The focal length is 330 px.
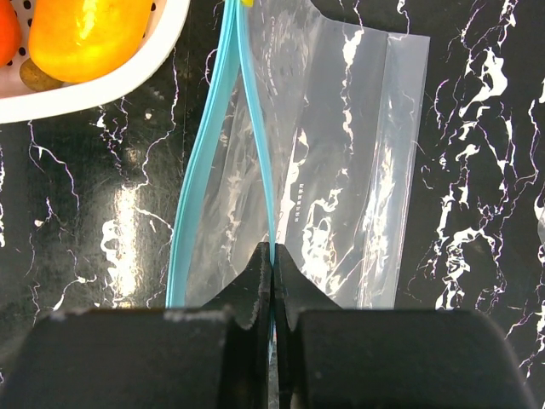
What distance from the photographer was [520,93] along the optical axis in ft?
0.933

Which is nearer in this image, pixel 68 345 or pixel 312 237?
pixel 68 345

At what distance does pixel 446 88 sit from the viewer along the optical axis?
278 millimetres

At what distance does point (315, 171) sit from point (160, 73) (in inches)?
5.69

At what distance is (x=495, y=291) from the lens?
0.323m

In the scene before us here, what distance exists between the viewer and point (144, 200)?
273 mm

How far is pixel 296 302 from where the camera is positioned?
0.272 feet

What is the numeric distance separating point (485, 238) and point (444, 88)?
5.66 inches

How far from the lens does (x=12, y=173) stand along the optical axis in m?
0.259

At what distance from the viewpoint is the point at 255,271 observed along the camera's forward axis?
10.8 centimetres

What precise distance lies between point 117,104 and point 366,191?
21.5 centimetres

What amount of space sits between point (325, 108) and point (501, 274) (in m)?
0.235

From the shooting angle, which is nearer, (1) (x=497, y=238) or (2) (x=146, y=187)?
(2) (x=146, y=187)

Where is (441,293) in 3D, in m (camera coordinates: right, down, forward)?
(0.159, 0.082, 0.318)

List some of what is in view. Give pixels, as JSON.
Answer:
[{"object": "clear zip-top bag", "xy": [349, 170]}]

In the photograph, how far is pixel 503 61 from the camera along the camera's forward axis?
0.910 ft

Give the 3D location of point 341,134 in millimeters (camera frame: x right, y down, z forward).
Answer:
(54, -61, 277)
